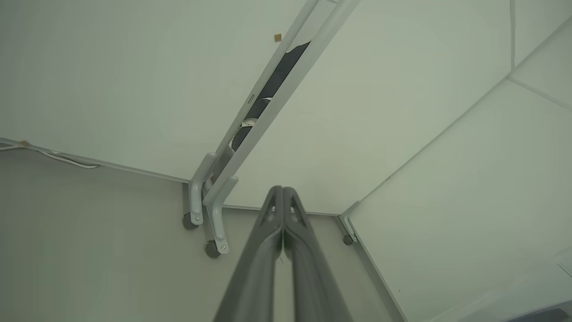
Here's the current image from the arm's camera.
**What depth would a depth sensor at the camera report for pixel (x=240, y=206)?**
92 centimetres

**Tell me which of pixel (x=378, y=224) and pixel (x=170, y=153) sits nearer to the lens.**
pixel (x=170, y=153)

**Depth reading at pixel (x=182, y=176)?**
81 centimetres

